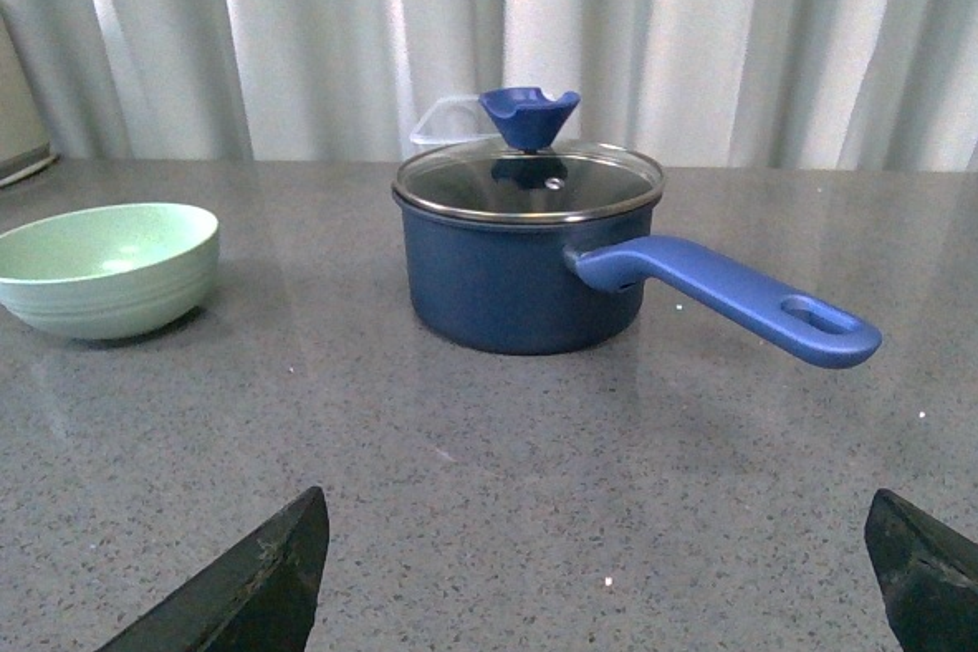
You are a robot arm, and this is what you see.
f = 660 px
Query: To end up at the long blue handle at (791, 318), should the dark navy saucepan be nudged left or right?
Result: Right.
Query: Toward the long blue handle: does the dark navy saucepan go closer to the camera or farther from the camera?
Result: Closer.
